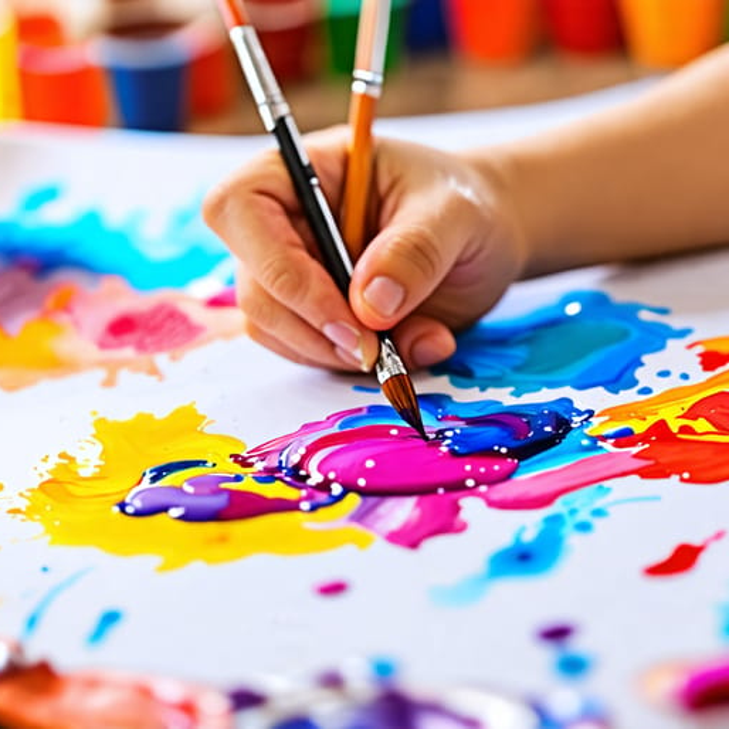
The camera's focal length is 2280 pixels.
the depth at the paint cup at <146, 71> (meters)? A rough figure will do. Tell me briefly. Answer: The paint cup at <146, 71> sits about 1.33 m away.
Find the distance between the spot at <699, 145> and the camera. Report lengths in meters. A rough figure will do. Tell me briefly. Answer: Looks like 1.08 m.
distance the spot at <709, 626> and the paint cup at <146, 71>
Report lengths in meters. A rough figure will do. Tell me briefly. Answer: approx 0.67 m
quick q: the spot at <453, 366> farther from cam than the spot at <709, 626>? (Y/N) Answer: Y
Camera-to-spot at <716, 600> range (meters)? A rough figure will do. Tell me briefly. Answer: 0.80 m.
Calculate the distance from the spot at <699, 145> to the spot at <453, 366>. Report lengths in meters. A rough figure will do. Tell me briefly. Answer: 0.19 m or so.
